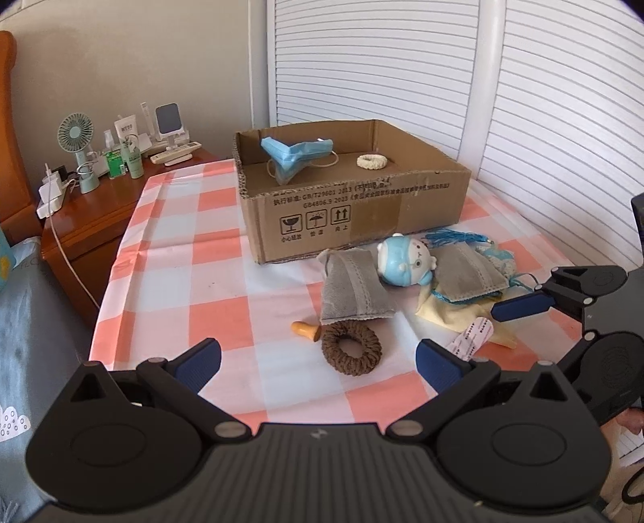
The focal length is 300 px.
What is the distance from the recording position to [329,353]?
0.21 meters

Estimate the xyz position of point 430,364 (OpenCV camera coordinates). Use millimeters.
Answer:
(48, 40, 117)

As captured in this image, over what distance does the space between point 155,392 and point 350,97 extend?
2.663 ft

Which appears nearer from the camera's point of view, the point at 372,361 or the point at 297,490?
the point at 297,490

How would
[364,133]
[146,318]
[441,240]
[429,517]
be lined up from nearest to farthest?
[429,517]
[146,318]
[441,240]
[364,133]

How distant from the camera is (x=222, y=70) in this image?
2.681 feet

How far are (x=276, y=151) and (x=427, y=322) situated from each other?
28.6 cm

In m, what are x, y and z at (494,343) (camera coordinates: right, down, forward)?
(0.151, 0.063, 0.221)

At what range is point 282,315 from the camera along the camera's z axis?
0.25 metres

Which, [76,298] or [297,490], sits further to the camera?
[76,298]

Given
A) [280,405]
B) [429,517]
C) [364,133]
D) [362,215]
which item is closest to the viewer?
[429,517]

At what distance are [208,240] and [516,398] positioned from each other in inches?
12.92

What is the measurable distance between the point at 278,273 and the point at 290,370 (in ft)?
0.35

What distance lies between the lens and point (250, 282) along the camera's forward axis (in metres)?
0.28

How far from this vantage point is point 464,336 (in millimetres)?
222

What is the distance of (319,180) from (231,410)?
0.33m

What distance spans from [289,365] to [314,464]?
0.17 m

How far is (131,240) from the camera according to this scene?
0.33 m

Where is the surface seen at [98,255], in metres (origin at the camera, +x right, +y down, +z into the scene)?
(-0.462, -0.032, 0.507)

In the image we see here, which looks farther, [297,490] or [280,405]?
[280,405]

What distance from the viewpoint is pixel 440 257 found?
276 millimetres

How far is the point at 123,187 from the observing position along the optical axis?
579 millimetres

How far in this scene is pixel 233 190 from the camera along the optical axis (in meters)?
0.42
